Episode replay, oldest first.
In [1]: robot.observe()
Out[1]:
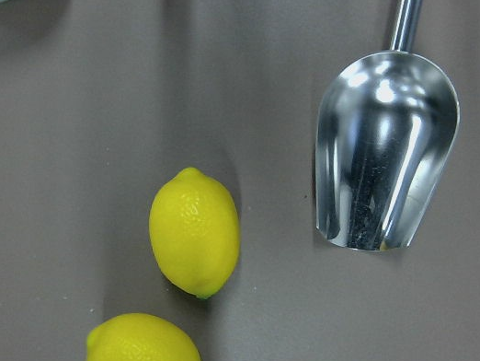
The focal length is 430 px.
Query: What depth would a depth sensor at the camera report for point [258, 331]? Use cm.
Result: roughly 34 cm
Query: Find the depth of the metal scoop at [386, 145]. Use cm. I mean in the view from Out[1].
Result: roughly 31 cm
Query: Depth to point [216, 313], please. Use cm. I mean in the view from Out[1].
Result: roughly 34 cm
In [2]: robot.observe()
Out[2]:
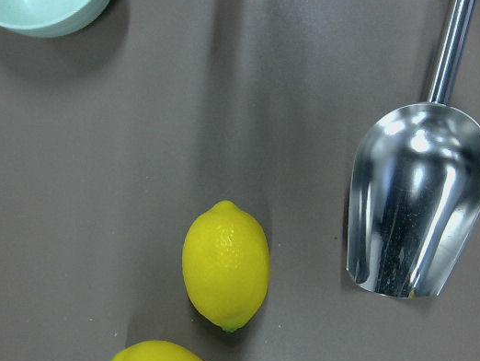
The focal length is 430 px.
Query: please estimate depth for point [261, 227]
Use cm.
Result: roughly 32 cm
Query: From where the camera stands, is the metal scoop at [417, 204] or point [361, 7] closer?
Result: the metal scoop at [417, 204]
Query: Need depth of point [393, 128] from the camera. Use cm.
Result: roughly 32 cm
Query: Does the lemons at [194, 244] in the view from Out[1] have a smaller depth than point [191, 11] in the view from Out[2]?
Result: yes
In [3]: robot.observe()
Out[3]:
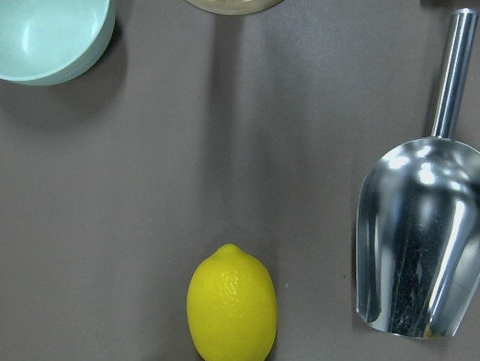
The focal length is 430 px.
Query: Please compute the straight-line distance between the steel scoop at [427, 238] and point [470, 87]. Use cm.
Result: roughly 13 cm
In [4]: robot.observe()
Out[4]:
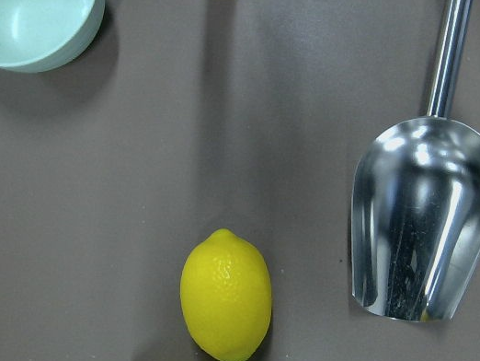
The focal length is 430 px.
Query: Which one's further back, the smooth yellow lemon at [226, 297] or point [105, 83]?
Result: point [105, 83]
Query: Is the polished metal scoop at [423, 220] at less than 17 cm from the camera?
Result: no
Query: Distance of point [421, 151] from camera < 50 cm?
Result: yes
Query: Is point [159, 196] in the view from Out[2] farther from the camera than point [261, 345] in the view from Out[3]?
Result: yes
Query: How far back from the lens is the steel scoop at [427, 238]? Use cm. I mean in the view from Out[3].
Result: roughly 31 cm
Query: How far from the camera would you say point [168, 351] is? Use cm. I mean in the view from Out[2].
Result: roughly 30 cm
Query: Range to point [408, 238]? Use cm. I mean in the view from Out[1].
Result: roughly 32 cm
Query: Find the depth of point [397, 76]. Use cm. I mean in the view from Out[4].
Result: roughly 35 cm
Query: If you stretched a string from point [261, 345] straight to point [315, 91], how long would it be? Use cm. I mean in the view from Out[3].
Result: roughly 21 cm
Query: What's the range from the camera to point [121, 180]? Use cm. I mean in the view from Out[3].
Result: roughly 37 cm
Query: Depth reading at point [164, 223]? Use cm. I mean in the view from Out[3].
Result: roughly 36 cm
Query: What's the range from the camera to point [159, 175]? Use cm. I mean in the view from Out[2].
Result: roughly 36 cm
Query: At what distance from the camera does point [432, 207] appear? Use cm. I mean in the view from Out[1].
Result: roughly 34 cm
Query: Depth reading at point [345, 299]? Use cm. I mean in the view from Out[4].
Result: roughly 33 cm
